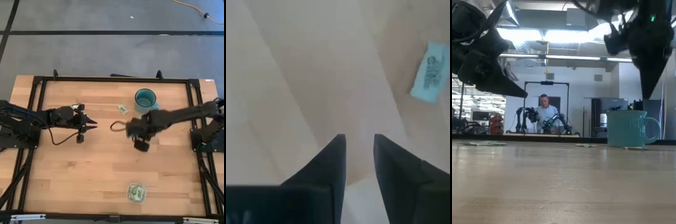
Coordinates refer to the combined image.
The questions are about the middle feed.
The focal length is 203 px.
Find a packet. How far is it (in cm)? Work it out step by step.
Pixel: (431, 72)
Endpoints: (424, 100), (444, 44)
Size in pixels = √((444 - 424)² + (100 - 44)²) = 59 px
True size ≈ 6.0 cm
Distance from the camera = focal length · true size / size in pixels = 203 · 6.0 / 59 = 20.6 cm
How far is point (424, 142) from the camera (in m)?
0.227
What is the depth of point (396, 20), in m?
0.191
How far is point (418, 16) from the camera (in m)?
0.194
